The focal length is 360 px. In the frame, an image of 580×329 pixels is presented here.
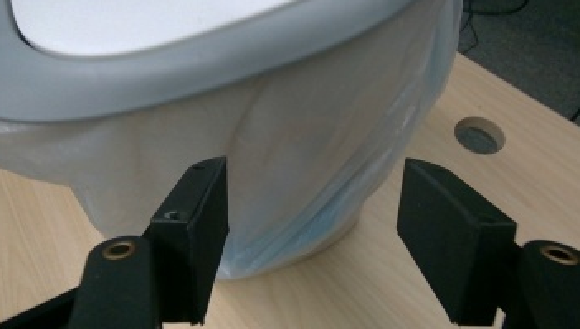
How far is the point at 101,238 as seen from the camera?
340mm

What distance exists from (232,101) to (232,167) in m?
0.039

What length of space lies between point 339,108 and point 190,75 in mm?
60

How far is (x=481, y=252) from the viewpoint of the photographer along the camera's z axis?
0.070 meters

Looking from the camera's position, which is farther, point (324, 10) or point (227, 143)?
point (227, 143)

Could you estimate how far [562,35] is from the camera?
1470 mm

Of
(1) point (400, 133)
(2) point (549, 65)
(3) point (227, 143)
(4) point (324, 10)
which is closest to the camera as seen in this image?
(4) point (324, 10)

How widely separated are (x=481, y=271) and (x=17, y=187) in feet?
1.479

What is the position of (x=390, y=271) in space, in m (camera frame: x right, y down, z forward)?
(0.086, 0.092, 0.312)

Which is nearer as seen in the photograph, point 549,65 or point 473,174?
point 473,174

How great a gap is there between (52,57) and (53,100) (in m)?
0.014

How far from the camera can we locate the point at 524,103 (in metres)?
0.402

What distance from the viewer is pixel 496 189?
13.73 inches

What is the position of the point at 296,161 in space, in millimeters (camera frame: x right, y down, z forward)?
(3, -1, 156)

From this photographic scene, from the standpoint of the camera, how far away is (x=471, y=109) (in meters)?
0.401

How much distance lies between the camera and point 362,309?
297 mm

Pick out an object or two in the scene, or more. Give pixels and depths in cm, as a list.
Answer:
- thin bag [326, 147]: 15.6 cm

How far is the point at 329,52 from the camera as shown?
0.115 meters
